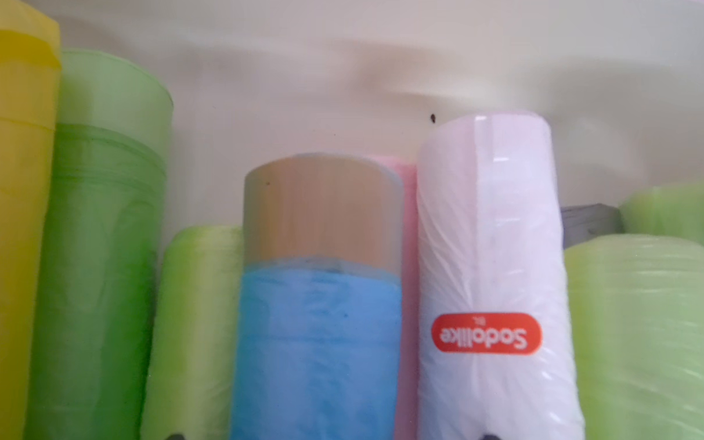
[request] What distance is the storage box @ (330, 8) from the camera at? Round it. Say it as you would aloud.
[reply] sixteen centimetres
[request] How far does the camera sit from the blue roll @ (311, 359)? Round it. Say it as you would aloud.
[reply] nine centimetres
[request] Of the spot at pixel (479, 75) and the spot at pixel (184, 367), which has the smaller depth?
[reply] the spot at pixel (184, 367)
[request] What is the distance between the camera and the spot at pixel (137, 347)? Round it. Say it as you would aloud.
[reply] twelve centimetres
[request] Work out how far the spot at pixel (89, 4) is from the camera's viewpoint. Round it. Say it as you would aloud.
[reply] fifteen centimetres
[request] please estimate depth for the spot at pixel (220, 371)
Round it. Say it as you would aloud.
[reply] eleven centimetres
